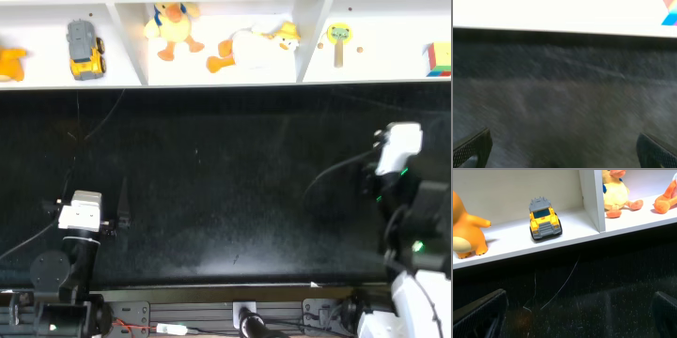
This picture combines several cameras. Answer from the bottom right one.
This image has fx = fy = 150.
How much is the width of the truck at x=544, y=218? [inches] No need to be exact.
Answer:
2 inches or so.
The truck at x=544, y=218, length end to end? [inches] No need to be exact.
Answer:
It comes to about 3 inches.
